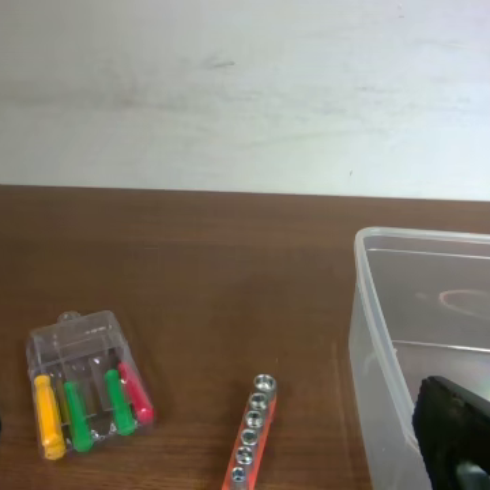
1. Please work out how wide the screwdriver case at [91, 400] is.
7.3 centimeters.
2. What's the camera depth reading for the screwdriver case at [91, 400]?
30.2 centimeters.
